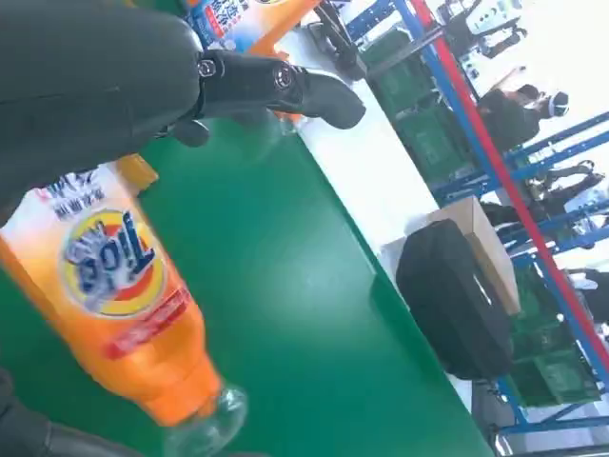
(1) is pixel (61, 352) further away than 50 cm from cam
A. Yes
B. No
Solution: B. No
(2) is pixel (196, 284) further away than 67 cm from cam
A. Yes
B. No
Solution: B. No
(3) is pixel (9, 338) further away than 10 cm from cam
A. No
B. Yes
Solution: B. Yes
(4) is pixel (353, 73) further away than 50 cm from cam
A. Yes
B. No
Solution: A. Yes
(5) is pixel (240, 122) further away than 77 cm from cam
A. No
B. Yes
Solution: A. No
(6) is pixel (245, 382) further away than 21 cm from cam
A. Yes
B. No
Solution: A. Yes
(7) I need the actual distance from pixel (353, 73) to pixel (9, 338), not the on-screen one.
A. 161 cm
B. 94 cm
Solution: B. 94 cm
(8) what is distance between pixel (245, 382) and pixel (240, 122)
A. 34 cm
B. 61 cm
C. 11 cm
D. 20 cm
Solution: A. 34 cm
